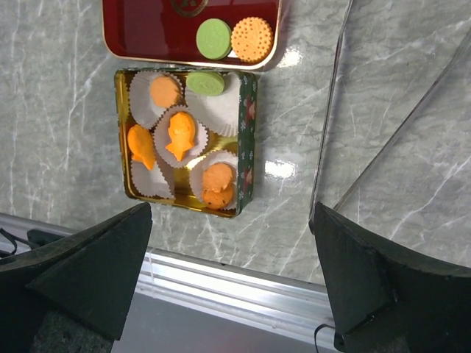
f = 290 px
Input: For someone behind the camera facing the same way, is the red tray at 143,29 on their right-hand side?
Output: no
Input: Rotating the image by a half turn, which half holds the red tray at 143,29, left or right?
Output: right
